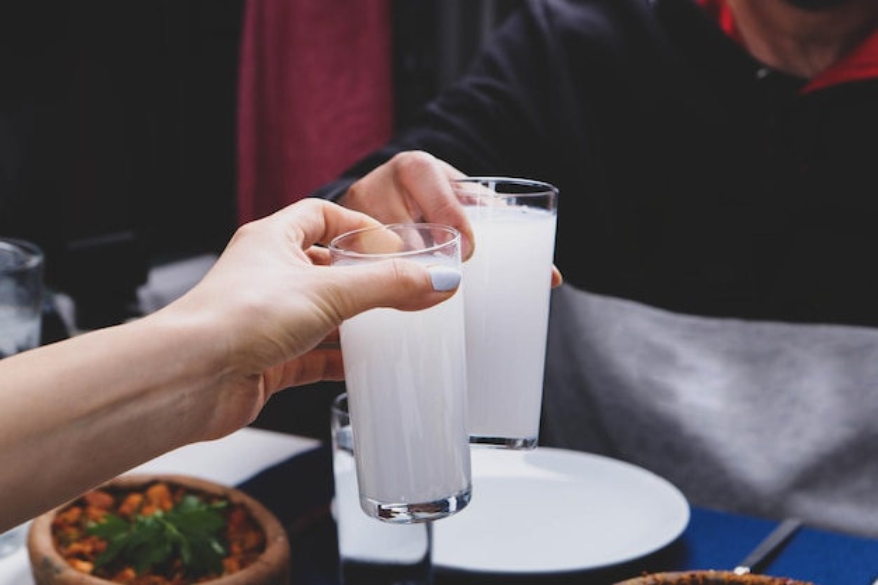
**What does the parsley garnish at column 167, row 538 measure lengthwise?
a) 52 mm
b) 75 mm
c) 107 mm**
b) 75 mm

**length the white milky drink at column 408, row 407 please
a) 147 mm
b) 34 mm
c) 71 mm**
a) 147 mm

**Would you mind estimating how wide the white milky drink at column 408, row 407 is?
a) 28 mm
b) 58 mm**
b) 58 mm

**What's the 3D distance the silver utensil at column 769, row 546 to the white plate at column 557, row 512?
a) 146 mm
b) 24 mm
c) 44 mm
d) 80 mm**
a) 146 mm

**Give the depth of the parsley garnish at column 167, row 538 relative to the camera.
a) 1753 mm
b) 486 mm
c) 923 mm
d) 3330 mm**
c) 923 mm

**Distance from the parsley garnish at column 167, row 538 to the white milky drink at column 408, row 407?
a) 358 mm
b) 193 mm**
b) 193 mm

